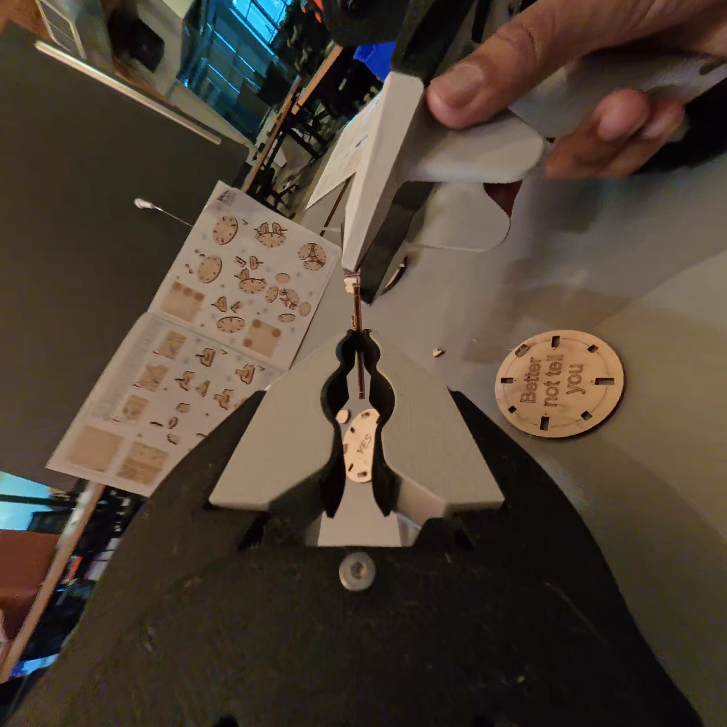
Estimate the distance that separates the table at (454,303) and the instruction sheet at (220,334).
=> That's roughly 279 millimetres.
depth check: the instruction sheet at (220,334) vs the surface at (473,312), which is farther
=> The instruction sheet at (220,334) is the more distant one.
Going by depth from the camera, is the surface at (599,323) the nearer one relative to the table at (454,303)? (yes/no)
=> Yes.
